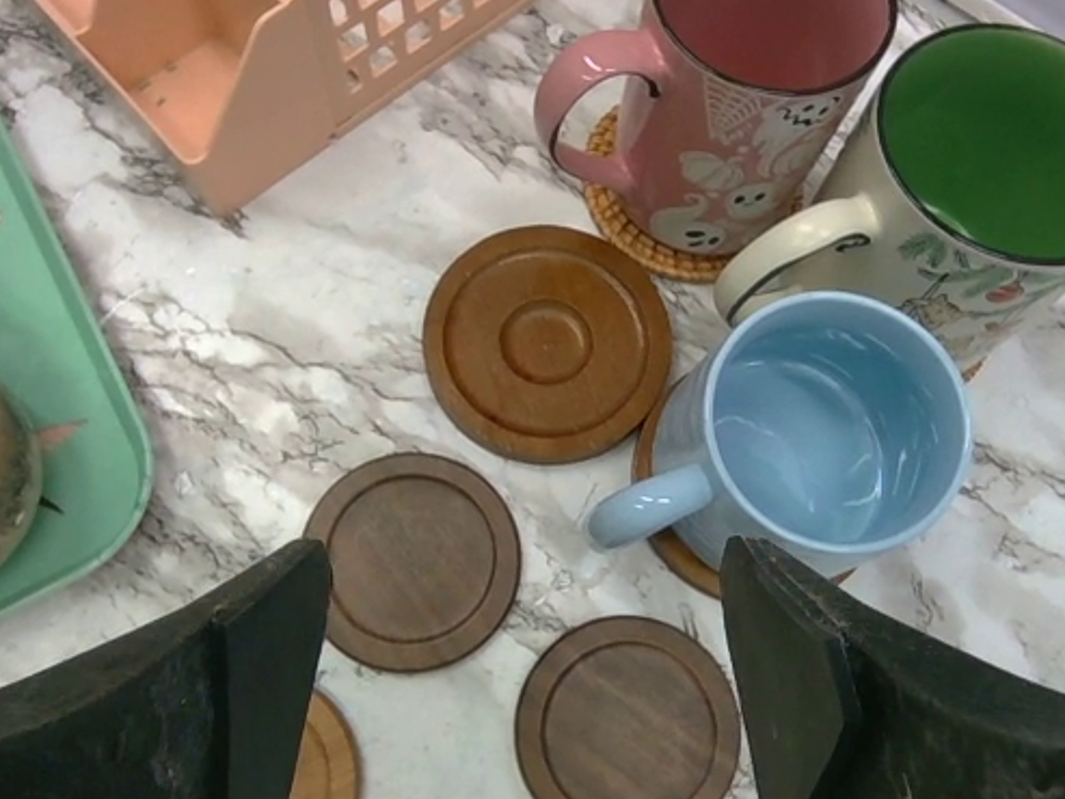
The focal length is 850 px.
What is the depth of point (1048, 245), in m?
0.335
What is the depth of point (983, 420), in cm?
39.1
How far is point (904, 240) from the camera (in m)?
0.294
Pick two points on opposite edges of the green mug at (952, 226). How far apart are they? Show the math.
True span ≈ 9.3 cm
Endpoints: (847, 138), (1046, 304)
Apparent span = √((1046 − 847)² + (304 − 138)²) = 259 px
